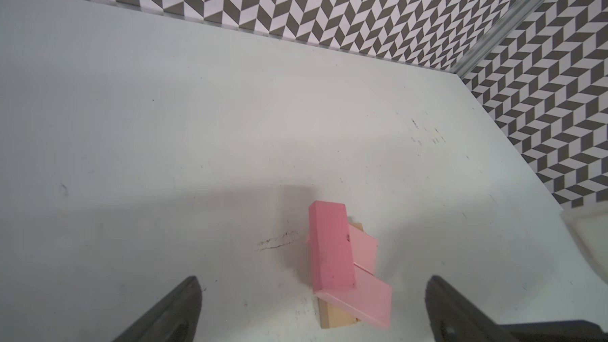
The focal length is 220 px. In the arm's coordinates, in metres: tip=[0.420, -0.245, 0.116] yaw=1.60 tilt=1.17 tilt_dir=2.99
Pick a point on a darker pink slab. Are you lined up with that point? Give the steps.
Darker pink slab: at (330, 249)
Going straight down, the gripper lands at: (255, 313)
Error right in the image ≈ 0.046 m
Error up in the image ≈ 0.037 m
Image right, in the arm's axes = (cos(yaw), sin(yaw)) = (cos(1.60), sin(1.60)) = (-0.029, 1.000)
Image up, in the arm's axes = (-sin(yaw), cos(yaw)) = (-1.000, -0.029)
Move = error right × image right + error up × image up = 0.046 × (-0.029, 1.000) + 0.037 × (-1.000, -0.029) = (-0.038, 0.045) m
New position = tip + move = (0.420, -0.245) + (-0.038, 0.045) = (0.382, -0.200) m
Length of the move = √((-0.038)² + 0.045²) = 0.059 m
Lined up (within 0.02 m)? 0.059 ≥ 0.02, so no
